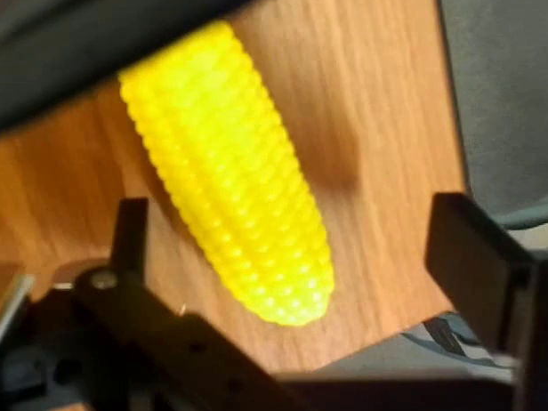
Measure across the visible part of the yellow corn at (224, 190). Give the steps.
Physical size ≈ 3.2 cm
Edge pixels: (180, 213), (295, 155)
Apparent size = √((295 − 180)² + (213 − 155)²) = 129 px
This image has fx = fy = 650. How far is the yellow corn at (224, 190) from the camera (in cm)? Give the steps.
Depth = focal length × physical size / apparent size = 650 × 3.2 / 129 = 16.1 cm
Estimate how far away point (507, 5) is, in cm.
24.7
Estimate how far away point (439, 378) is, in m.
0.097
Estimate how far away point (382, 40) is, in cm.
18.5
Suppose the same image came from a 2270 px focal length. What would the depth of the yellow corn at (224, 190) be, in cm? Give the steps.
Depth = focal length × physical size / apparent size = 2270 × 3.2 / 129 = 56.3 cm
